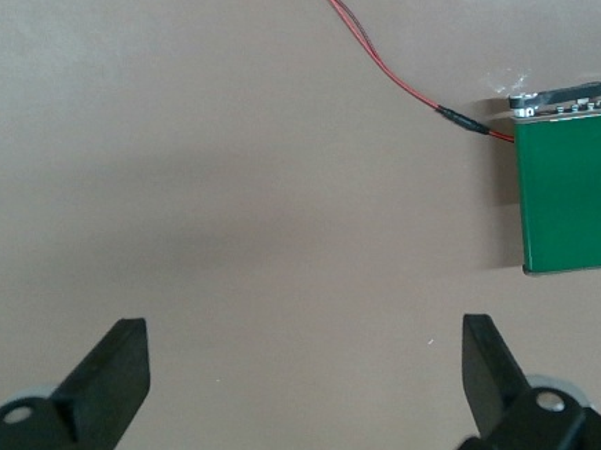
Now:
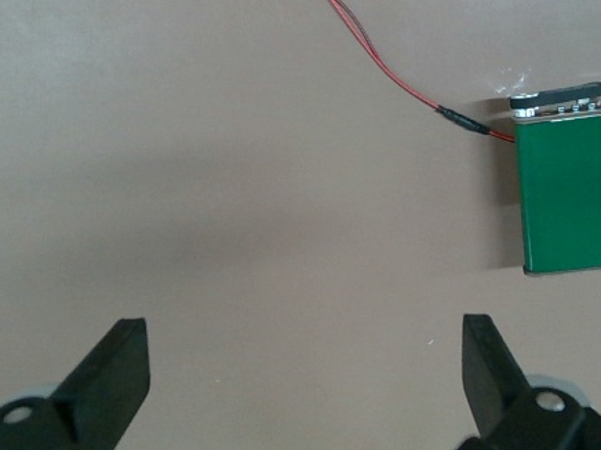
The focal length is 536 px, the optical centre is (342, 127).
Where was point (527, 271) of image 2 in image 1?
[527, 271]
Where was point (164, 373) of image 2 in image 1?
[165, 373]
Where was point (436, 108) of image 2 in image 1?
[436, 108]
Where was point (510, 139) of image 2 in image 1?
[510, 139]
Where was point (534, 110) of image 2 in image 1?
[533, 110]
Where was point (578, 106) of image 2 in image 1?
[577, 106]
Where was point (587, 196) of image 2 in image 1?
[587, 195]
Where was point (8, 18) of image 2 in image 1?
[10, 19]
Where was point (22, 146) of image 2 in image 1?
[23, 146]
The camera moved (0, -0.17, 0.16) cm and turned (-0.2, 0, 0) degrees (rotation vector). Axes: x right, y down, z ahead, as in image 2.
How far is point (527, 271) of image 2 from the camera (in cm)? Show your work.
In image 1: (527, 271)
Lens distortion: small
With the camera's turn undone = (527, 271) rotated by (0.2, 0, 0) degrees = (527, 269)
Parallax in y = 269 − 271 = -2 px, too small to triangulate
Depth ≈ 52.8 cm
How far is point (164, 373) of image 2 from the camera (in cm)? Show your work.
In image 1: (165, 373)
Lens distortion: small
With the camera's turn undone = (165, 373) rotated by (0.2, 0, 0) degrees = (165, 371)
Parallax in y = 371 − 373 = -2 px, too small to triangulate
Depth ≈ 61.6 cm
